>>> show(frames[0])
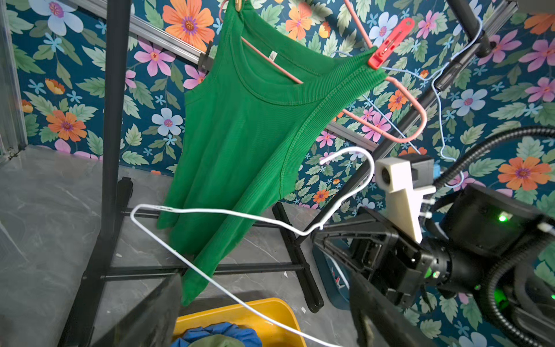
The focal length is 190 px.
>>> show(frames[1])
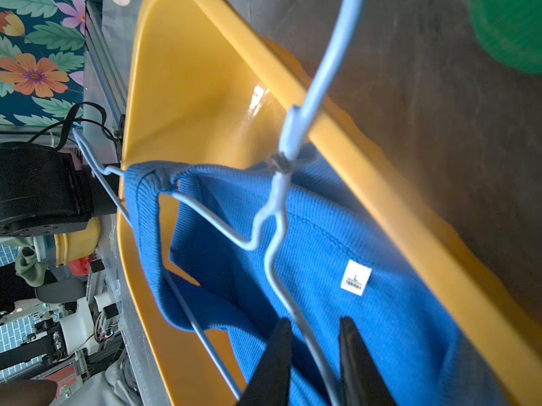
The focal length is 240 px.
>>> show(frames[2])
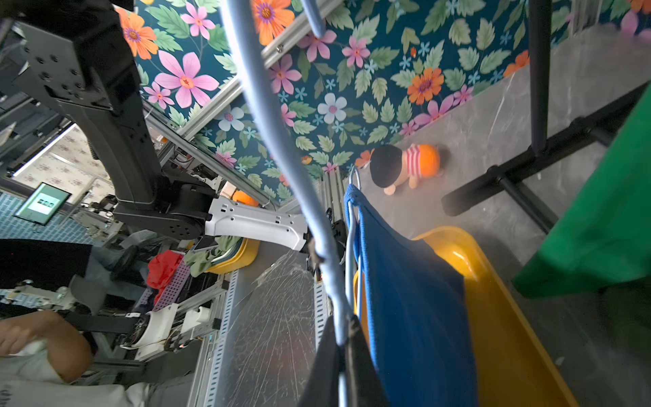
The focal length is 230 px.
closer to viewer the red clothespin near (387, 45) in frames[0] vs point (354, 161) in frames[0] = red clothespin near (387, 45) in frames[0]
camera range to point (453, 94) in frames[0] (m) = 0.69
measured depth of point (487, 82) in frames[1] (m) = 0.08
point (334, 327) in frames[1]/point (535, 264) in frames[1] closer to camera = point (535, 264) in frames[1]
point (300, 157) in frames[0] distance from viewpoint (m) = 0.29
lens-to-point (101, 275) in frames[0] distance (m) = 0.38
